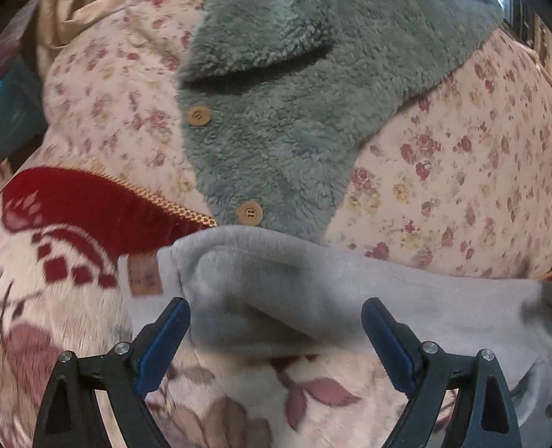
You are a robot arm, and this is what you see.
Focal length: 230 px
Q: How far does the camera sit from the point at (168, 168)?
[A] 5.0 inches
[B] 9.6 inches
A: [B] 9.6 inches
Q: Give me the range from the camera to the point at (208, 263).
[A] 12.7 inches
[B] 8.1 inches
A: [B] 8.1 inches
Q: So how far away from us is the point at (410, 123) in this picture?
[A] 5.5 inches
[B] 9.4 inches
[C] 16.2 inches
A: [B] 9.4 inches
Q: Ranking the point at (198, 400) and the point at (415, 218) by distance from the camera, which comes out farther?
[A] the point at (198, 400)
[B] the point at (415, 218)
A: [B] the point at (415, 218)
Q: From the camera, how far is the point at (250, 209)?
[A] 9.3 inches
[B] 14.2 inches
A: [A] 9.3 inches
